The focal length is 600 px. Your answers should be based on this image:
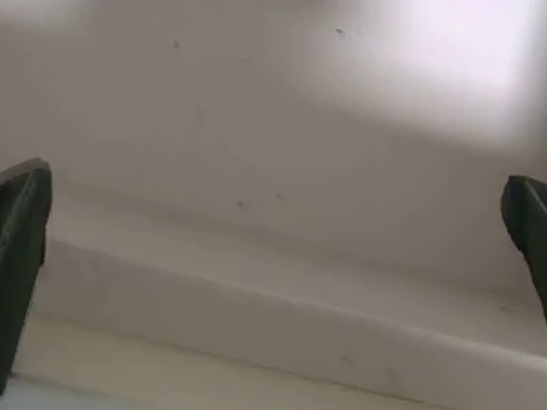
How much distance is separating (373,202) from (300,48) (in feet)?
0.255

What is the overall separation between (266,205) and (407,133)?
0.073 m

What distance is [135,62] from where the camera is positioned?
262 mm

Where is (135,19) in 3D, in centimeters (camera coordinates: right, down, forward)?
(-6.1, -8.2, 26.0)

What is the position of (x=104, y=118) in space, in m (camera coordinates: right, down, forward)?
(-0.077, -0.039, 0.265)

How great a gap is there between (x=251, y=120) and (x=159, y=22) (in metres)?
0.060

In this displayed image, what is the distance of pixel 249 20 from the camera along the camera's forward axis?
0.864 feet

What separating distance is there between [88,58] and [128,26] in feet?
0.075

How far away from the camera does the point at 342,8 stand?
265 millimetres

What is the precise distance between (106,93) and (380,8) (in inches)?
5.03

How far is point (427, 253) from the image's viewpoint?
283mm

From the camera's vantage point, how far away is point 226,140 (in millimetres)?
270

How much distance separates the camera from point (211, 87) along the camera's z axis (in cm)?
26.7

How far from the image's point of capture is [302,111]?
0.271 m

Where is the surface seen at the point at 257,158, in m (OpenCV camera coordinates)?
(-0.008, -0.021, 0.273)

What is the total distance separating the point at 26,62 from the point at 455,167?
19.9cm

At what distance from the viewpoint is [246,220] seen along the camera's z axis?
0.900ft

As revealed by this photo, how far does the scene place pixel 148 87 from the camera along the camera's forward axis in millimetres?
264
